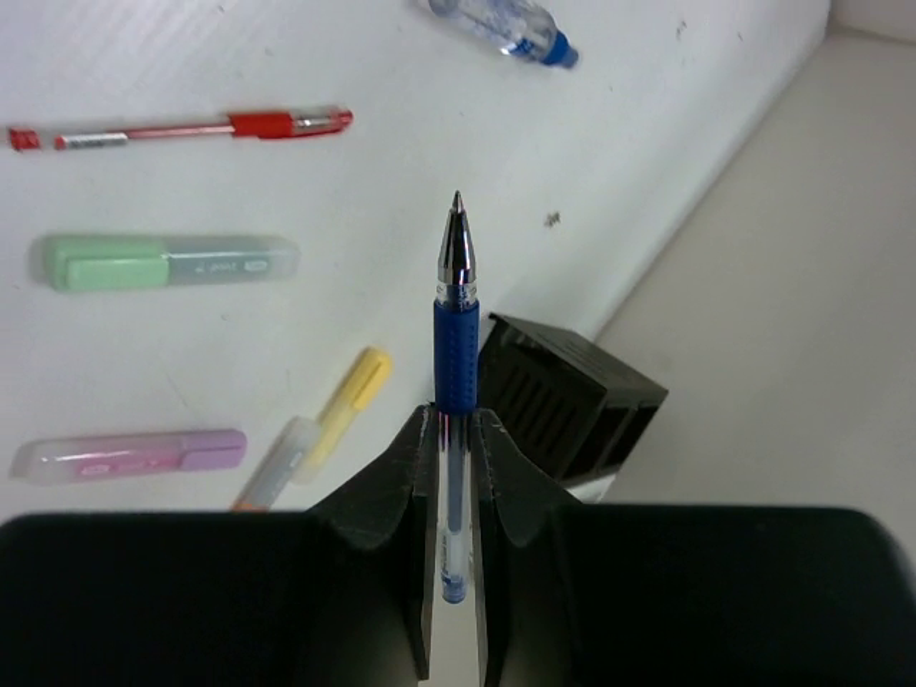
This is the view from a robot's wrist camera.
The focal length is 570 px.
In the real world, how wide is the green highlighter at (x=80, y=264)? 2.2 centimeters
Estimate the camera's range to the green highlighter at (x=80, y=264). 23.1 centimeters
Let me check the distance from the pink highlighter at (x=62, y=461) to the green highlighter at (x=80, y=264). 11.1 centimeters
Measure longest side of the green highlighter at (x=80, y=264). 12.0 centimeters
